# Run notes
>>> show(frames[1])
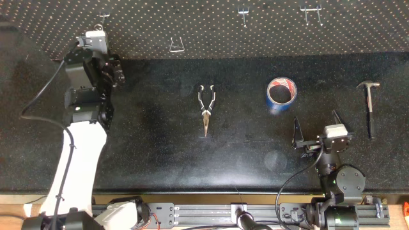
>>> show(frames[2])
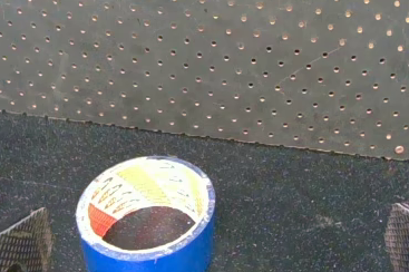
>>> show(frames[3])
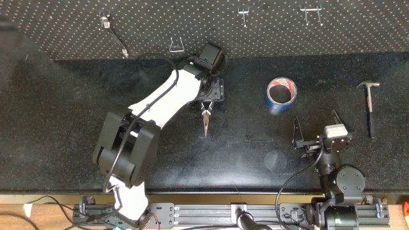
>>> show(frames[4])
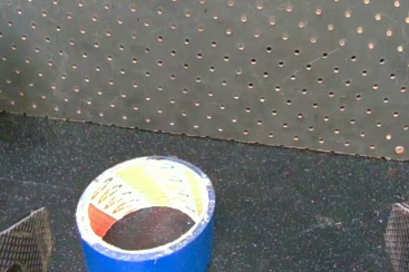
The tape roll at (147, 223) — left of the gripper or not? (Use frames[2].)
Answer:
yes
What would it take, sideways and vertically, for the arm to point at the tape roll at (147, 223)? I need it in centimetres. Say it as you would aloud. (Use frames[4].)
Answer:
left: six centimetres, down: fifteen centimetres
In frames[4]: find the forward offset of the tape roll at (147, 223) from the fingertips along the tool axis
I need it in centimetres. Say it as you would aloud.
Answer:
thirteen centimetres
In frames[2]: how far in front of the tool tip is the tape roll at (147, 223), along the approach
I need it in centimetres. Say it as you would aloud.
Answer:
thirteen centimetres
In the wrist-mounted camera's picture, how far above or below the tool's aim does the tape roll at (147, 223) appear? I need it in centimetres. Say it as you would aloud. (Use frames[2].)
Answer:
down: fifteen centimetres
